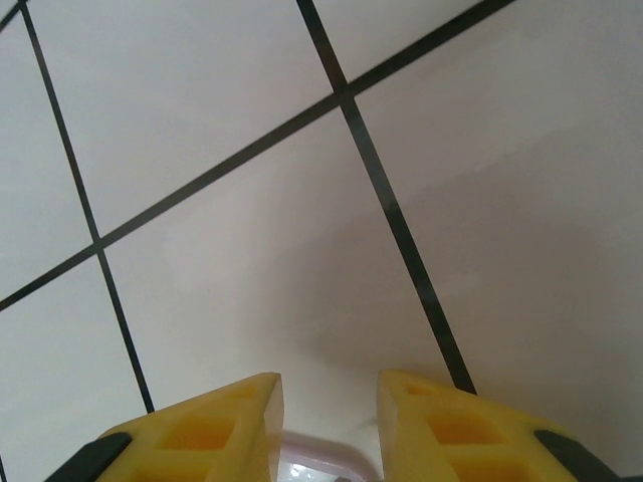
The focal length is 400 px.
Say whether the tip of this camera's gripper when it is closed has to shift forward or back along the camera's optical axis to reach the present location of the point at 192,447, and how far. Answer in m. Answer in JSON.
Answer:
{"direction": "back", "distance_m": 0.021}

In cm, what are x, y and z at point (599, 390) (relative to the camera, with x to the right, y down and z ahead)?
(5.5, 2.9, 7.8)

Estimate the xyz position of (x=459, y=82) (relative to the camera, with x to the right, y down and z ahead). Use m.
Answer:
(0.030, -0.036, 0.086)

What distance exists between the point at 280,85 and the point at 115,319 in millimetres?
96

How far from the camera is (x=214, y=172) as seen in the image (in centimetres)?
11.5

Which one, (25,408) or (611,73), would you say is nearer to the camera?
(611,73)

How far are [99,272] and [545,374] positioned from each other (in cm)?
13.8

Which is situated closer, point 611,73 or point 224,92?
point 611,73

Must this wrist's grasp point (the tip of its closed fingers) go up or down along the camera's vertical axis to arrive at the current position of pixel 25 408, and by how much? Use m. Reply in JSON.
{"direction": "down", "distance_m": 0.033}

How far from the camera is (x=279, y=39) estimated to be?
10.4cm

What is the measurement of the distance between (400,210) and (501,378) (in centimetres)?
4.3

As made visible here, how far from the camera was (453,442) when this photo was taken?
2.84 inches

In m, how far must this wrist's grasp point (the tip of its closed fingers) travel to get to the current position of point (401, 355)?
0.019

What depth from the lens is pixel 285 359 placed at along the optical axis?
108 millimetres

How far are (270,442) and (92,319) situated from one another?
0.096 meters

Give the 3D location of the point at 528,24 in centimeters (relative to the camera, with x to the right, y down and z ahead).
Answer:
(4.3, -4.5, 8.0)

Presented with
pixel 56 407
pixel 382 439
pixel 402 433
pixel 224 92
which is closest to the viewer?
pixel 402 433

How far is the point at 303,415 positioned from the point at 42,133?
0.140 m

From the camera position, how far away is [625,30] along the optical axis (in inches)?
2.91

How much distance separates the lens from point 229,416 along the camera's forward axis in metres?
0.070

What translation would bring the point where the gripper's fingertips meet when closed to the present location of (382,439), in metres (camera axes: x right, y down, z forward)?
(0.011, 0.009, -0.005)

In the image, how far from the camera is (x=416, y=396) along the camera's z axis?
7.5cm

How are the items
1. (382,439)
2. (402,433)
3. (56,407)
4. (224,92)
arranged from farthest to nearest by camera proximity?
(56,407) > (224,92) > (382,439) > (402,433)

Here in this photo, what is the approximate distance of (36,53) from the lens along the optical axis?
0.484 ft

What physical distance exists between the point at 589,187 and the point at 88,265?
0.151 metres

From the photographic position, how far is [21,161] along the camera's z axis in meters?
0.155

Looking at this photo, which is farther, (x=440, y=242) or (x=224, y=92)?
(x=224, y=92)
